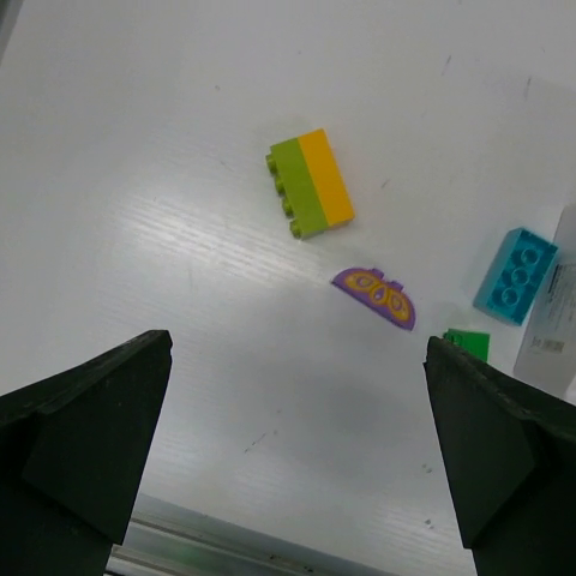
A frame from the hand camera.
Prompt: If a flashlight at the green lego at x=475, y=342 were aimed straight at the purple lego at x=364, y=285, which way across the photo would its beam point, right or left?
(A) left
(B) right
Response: A

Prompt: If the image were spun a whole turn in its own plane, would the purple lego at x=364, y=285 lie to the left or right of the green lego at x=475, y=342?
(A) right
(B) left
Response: B

